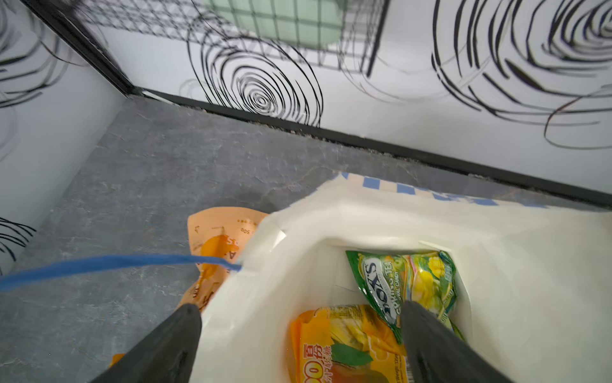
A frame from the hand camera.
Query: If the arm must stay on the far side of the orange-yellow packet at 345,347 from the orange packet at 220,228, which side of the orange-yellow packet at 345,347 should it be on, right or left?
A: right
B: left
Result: A
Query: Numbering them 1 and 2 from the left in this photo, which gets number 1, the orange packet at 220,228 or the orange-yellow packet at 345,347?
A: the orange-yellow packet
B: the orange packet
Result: B
